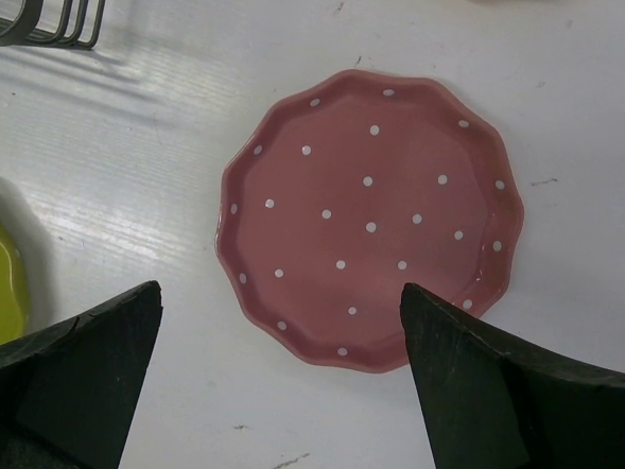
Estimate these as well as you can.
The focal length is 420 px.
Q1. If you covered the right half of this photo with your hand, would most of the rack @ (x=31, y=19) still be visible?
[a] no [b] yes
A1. b

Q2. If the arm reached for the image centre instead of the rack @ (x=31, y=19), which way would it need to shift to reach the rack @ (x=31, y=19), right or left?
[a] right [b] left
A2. b

